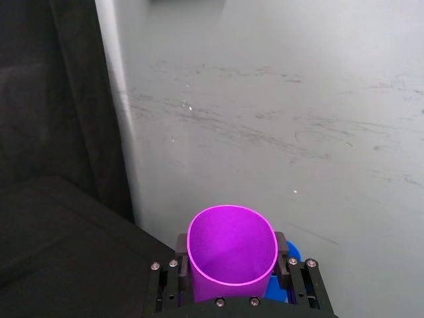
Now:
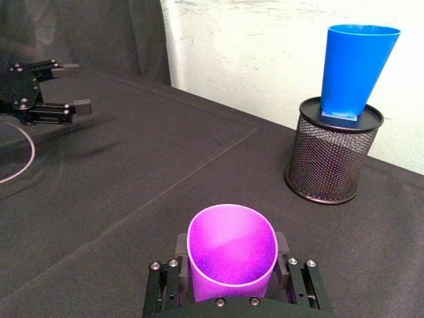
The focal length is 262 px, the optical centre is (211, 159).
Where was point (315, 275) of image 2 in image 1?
on the gripper
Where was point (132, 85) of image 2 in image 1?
[69, 208]
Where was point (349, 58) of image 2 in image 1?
hidden
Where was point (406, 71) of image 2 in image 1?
[344, 203]
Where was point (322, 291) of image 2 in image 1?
on the gripper
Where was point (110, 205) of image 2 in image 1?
out of view
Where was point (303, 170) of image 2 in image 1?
out of view
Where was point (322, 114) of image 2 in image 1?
out of view
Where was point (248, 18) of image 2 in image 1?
[196, 131]
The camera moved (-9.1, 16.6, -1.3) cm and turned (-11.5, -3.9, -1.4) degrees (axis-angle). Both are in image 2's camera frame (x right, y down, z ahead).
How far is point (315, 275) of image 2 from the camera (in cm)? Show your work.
Same point in image 1: it moves with the camera, so can't triangulate
Depth by eye ≈ 13.2 cm
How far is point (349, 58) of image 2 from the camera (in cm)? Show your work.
Same point in image 1: hidden, so can't triangulate
Depth by eye ≈ 23.8 cm
